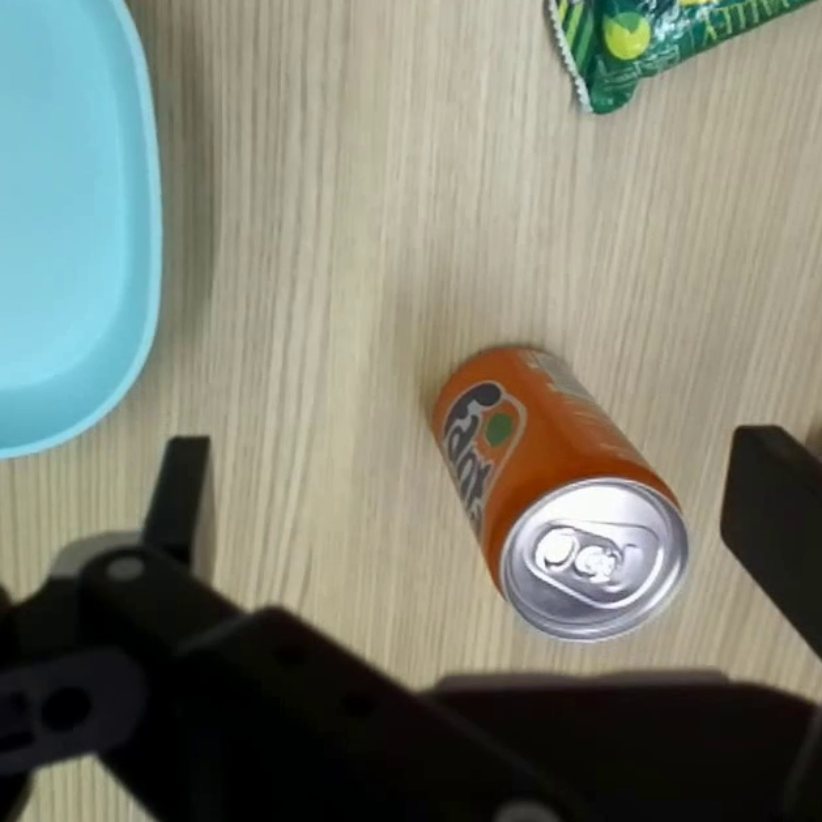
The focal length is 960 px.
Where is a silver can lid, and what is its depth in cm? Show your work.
Position in the image: (599, 540)
Opposite edges: (520, 612), (672, 503)
Size in the image = √((672 − 520)² + (612 − 503)²) = 187 px
Actual size ≈ 5.2 cm
Distance = focal length × actual size / size in the image = 960 × 5.2 / 187 = 26.7 cm
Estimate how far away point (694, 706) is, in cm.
9.5
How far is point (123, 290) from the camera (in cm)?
34.1
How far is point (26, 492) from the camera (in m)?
0.37
